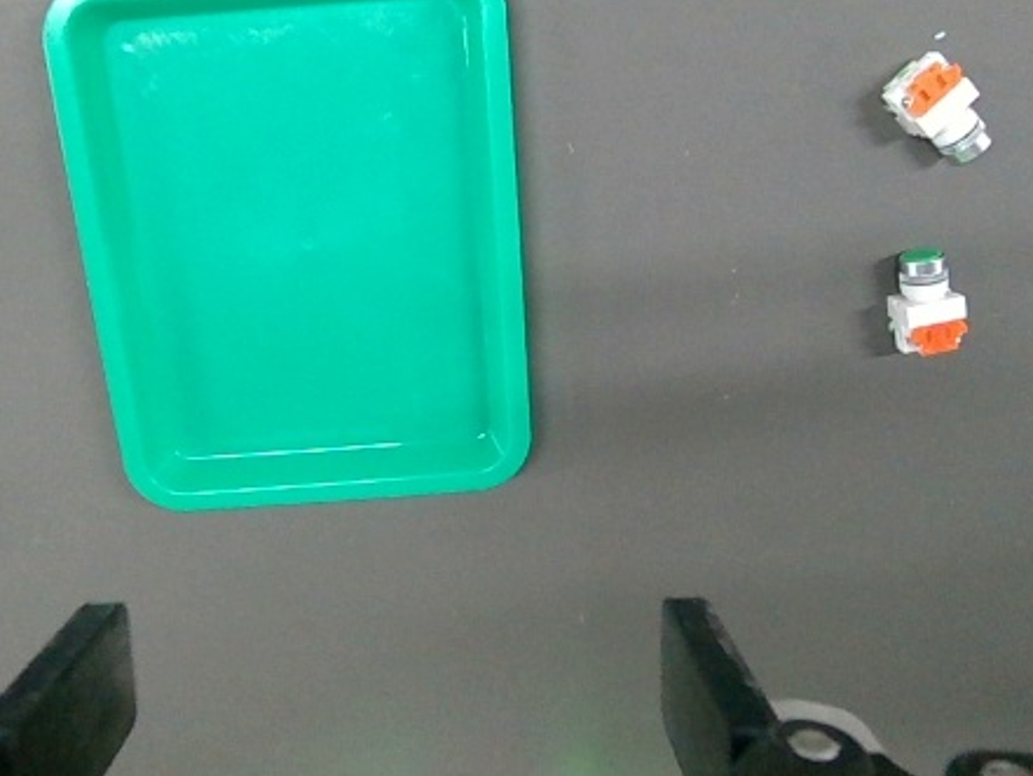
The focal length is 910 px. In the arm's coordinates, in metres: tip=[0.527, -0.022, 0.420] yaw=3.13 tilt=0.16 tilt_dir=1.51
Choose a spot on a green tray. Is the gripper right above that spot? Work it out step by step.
Green tray: at (286, 223)
Where the gripper would land: (445, 253)
Error right in the picture ≈ -0.099 m
Error up in the picture ≈ 0.020 m
Picture right, in the arm's axes = (cos(yaw), sin(yaw)) = (cos(3.13), sin(3.13)) = (-1.000, 0.012)
Picture up, in the arm's axes = (-sin(yaw), cos(yaw)) = (-0.012, -1.000)
Move = error right · picture right + error up · picture up = -0.099 · (-1.000, 0.012) + 0.020 · (-0.012, -1.000) = (0.099, -0.021) m
New position = tip + move = (0.527, -0.022) + (0.099, -0.021) = (0.626, -0.043) m
Length of the move = √(0.099² + (-0.021)²) = 0.101 m
Lined up (within 0.02 m)? 0.101 ≥ 0.02, so no
